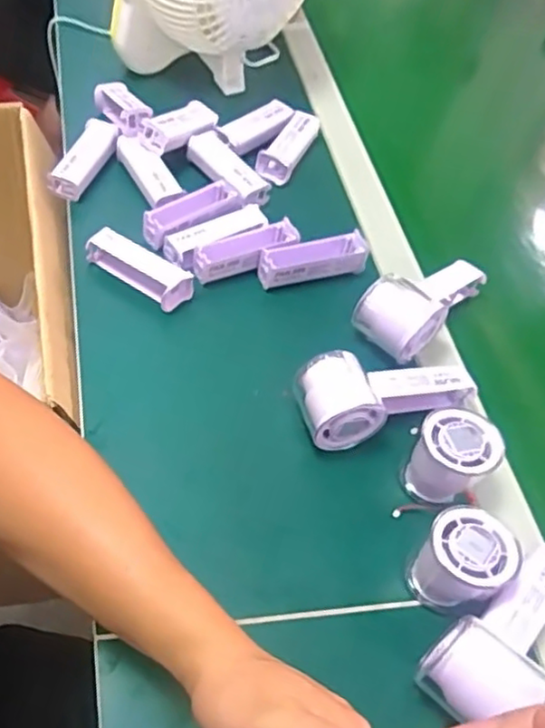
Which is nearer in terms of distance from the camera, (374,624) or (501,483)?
(374,624)

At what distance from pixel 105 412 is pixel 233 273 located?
191mm

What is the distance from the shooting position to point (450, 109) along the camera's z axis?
1461 mm

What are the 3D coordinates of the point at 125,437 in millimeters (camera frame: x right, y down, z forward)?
(-126, 66, 532)

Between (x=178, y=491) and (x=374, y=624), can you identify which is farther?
(x=178, y=491)

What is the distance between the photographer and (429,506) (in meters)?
0.513

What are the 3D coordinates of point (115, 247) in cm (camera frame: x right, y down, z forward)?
(-15.1, -10.3, 61.5)

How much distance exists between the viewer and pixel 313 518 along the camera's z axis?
1.635 ft

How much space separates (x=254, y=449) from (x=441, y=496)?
0.147 metres

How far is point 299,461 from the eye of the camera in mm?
529

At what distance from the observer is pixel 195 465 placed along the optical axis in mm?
520

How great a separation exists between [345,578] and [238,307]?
0.276 m

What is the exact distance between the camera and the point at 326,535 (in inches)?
19.26

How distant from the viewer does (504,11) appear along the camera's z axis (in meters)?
1.302

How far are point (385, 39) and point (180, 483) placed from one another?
1.366 meters

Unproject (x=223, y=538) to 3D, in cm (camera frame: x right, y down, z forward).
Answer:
(-3.9, 13.6, 47.8)

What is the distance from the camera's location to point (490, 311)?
1.247 m

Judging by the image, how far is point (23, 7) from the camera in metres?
1.269

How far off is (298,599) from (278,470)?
10.8 centimetres

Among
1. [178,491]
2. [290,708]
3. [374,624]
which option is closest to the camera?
[290,708]

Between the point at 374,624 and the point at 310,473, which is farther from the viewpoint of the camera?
the point at 310,473

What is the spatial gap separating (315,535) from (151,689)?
16.5 centimetres

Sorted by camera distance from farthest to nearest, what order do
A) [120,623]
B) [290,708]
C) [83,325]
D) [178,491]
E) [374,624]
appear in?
[83,325] > [178,491] > [374,624] > [120,623] > [290,708]
